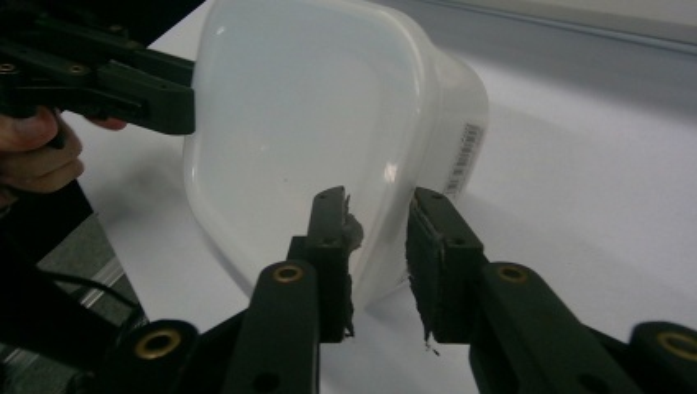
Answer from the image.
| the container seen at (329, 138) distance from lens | 12 cm |
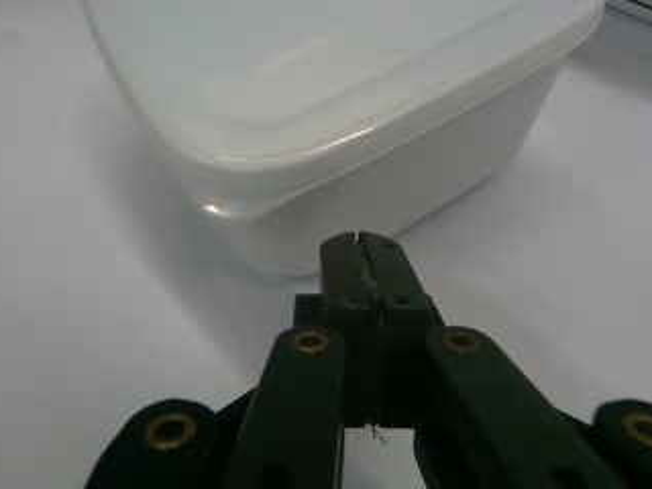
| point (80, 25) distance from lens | 23 cm |
